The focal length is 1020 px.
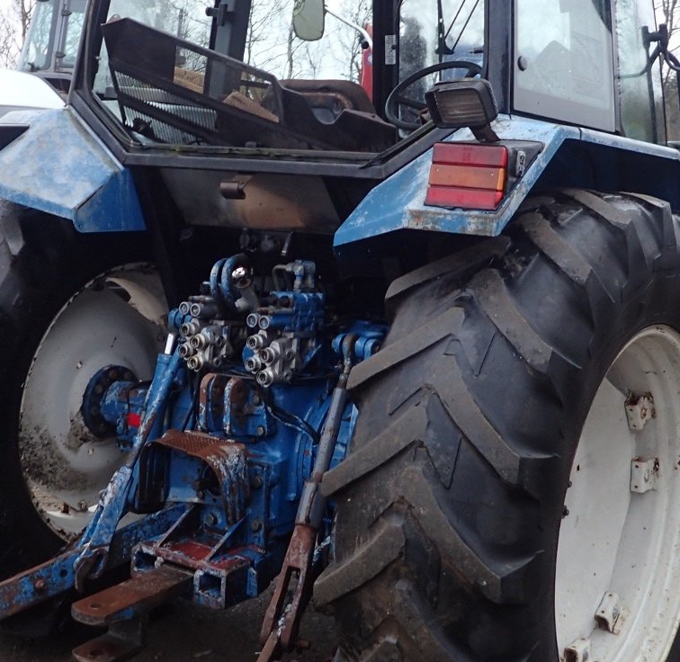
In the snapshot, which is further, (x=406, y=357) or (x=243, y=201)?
(x=243, y=201)

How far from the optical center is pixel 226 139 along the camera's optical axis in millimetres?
2874

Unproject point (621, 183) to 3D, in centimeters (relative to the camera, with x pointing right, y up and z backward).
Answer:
(80, 42, -286)

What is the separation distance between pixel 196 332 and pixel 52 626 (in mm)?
939

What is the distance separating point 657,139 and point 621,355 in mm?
1179

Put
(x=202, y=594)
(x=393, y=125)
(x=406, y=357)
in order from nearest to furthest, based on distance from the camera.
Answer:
(x=406, y=357) < (x=202, y=594) < (x=393, y=125)

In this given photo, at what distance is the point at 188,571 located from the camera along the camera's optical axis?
100 inches

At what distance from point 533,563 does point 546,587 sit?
0.12 metres

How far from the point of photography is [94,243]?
300 centimetres

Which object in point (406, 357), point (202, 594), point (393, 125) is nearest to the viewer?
point (406, 357)

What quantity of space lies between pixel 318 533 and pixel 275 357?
0.47 metres

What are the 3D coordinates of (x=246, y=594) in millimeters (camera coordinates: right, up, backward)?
(-224, -638, -2533)

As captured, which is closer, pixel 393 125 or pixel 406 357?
pixel 406 357

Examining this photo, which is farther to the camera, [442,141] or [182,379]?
[182,379]

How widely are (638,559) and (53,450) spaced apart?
1.67 meters

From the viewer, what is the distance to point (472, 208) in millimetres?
2012

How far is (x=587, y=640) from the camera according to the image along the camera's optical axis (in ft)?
8.39

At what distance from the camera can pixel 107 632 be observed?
2.49 metres

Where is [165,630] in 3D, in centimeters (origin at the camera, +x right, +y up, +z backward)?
(-53, -91, -321)

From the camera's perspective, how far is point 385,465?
1.95 meters

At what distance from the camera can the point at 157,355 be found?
10.9ft

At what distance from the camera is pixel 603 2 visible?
291cm

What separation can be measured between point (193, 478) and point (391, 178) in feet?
3.27
